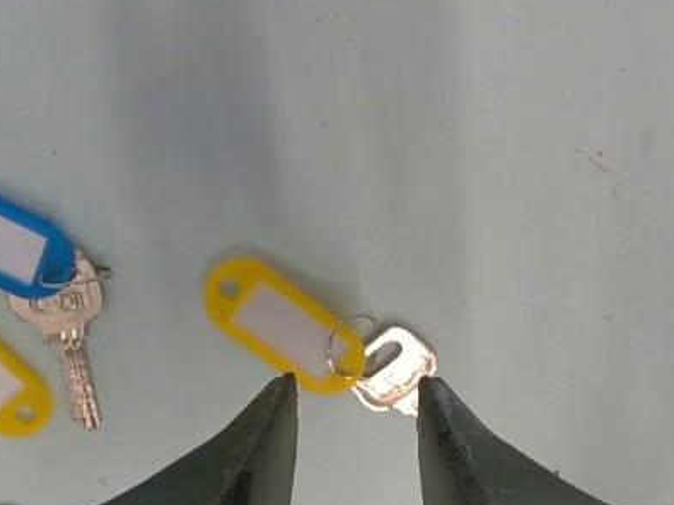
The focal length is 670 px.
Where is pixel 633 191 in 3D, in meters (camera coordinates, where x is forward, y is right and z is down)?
(0.178, 0.080, -0.016)

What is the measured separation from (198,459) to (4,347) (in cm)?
11.3

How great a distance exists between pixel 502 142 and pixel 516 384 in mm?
70

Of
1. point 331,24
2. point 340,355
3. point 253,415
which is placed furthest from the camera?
point 340,355

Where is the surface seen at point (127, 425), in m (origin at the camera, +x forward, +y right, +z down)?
(0.193, -0.061, 0.051)

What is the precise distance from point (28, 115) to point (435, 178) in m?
0.104

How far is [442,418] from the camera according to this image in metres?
0.115

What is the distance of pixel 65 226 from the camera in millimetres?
178

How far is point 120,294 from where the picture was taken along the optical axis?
0.183m

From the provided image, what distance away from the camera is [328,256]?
0.595ft

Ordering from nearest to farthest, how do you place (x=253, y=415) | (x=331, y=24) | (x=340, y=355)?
(x=253, y=415) < (x=331, y=24) < (x=340, y=355)

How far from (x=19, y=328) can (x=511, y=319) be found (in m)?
0.136

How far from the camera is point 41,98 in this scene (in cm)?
17.0

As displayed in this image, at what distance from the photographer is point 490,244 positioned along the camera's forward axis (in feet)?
0.594

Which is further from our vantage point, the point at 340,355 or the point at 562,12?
the point at 340,355

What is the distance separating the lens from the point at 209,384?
0.190m

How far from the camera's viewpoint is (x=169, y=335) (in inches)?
7.32

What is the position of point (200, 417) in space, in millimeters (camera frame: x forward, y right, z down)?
(193, -40, 48)

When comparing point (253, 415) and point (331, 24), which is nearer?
point (253, 415)

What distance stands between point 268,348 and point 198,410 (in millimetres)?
28

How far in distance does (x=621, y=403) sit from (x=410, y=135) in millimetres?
103

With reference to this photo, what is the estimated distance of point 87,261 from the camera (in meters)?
0.178

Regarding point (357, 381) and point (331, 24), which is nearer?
point (331, 24)
